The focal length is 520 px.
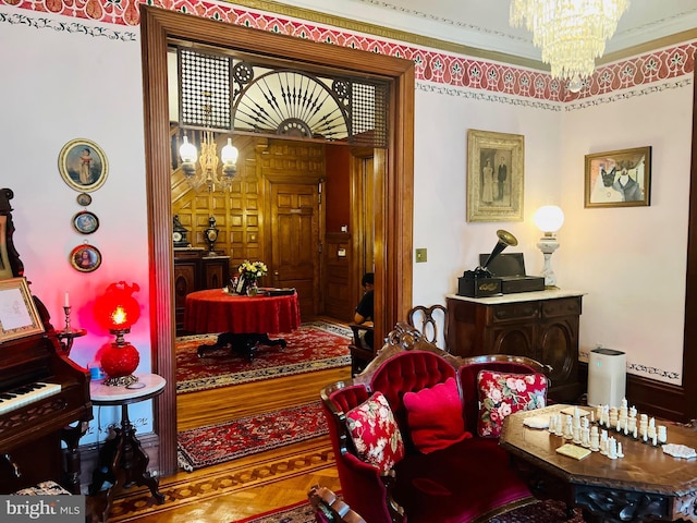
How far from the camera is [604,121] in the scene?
482cm

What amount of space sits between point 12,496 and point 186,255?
5781 millimetres

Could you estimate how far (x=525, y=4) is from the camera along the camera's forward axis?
269cm

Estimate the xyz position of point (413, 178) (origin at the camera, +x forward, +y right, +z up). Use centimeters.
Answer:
(430, 53, 69)

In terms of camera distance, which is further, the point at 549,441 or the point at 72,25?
the point at 72,25

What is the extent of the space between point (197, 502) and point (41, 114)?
7.84 feet

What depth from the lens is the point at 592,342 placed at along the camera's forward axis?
4984 mm

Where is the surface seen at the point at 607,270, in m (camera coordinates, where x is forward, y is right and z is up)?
(4.82, 2.38, -0.09)

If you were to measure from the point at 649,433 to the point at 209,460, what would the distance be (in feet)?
8.80

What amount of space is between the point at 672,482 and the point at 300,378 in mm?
3996

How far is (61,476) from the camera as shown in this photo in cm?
281

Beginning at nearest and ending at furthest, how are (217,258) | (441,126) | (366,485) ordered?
(366,485)
(441,126)
(217,258)

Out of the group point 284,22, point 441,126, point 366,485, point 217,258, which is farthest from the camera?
point 217,258

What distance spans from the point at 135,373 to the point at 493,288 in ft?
9.17

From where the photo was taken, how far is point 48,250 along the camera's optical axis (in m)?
2.99

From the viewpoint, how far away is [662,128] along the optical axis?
436cm

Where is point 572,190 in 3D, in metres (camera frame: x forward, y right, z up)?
(5.11, 2.19, 0.70)

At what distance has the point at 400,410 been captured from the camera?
9.49 ft

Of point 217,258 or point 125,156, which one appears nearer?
point 125,156

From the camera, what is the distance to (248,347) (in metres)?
6.28

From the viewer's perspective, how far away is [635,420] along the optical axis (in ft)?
8.12

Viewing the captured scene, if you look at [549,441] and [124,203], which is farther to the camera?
[124,203]

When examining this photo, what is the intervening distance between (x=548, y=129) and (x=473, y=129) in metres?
1.00
